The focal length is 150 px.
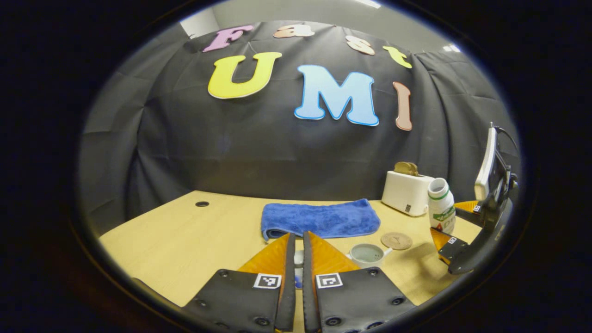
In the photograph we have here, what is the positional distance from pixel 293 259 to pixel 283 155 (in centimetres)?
57.2

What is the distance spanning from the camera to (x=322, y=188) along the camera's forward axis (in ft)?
2.212

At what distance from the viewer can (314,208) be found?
0.514 meters

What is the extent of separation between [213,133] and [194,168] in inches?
8.55

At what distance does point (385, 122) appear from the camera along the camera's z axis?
0.628m

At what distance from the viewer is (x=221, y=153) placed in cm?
61.4

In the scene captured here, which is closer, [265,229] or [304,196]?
[265,229]

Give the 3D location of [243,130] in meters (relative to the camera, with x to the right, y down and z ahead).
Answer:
(-0.245, -0.195, 0.605)

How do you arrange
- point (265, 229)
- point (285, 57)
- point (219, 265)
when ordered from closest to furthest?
point (219, 265)
point (265, 229)
point (285, 57)

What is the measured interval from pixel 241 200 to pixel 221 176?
165mm

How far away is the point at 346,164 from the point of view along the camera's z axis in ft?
2.155

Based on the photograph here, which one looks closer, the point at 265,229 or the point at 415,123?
the point at 265,229

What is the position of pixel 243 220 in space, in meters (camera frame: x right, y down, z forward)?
(-0.179, 0.186, 0.432)

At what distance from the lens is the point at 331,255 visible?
9.3 centimetres

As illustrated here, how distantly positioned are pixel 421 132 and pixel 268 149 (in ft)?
2.888

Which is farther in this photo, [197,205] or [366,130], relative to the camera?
[366,130]

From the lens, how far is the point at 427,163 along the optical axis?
65.1cm

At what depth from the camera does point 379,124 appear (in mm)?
628

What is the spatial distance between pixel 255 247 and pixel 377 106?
0.818 m

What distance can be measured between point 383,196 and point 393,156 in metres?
0.241

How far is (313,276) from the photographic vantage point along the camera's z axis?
0.066 metres

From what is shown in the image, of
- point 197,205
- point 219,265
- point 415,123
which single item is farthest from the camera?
point 415,123

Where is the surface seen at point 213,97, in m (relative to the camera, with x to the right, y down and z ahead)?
(-0.396, -0.379, 0.528)
